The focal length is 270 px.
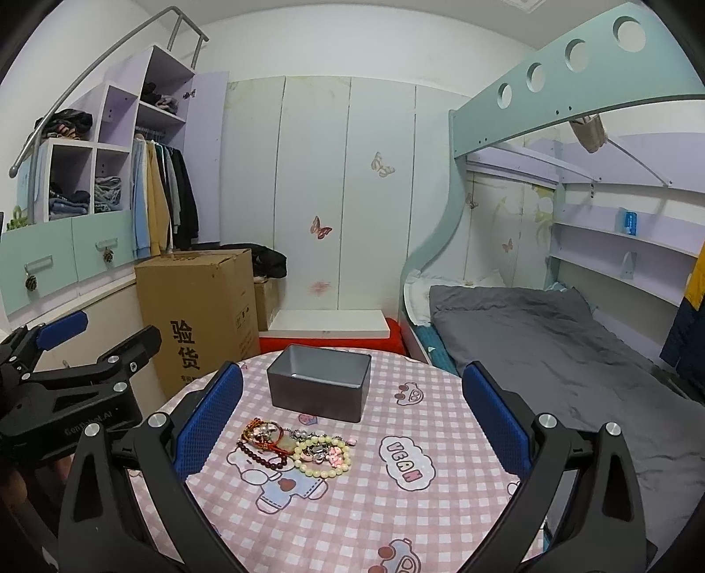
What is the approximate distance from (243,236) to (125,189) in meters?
0.774

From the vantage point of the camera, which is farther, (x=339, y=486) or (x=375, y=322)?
(x=375, y=322)

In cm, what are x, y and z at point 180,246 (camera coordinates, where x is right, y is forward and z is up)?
(-91.7, 125.1, 21.9)

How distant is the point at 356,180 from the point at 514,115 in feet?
3.054

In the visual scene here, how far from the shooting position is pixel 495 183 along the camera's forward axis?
4.820 ft

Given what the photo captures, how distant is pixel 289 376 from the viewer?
0.363 metres

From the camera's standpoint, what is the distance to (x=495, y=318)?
119.5 centimetres

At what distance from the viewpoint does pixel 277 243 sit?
154.2 centimetres

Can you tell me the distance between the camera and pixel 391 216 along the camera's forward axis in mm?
1528

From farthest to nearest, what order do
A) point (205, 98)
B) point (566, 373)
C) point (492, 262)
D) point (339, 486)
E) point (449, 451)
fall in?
point (492, 262) > point (205, 98) > point (566, 373) > point (449, 451) > point (339, 486)

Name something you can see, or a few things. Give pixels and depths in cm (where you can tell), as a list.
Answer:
- pale bead bracelet (324, 456)
- cardboard box (198, 318): 89.8 cm
- grey box (320, 381)
- bunk bed (551, 335): 99.0 cm
- dark red bead strand (259, 458)

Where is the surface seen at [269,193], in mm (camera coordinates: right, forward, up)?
(-471, 1458, 539)

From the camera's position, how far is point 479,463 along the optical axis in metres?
0.269

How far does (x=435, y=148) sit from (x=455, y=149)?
4.86 inches

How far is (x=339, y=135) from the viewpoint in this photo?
1384mm

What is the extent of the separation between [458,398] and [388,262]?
4.075 ft

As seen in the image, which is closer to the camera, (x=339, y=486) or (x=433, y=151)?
(x=339, y=486)

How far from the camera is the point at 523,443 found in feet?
0.197
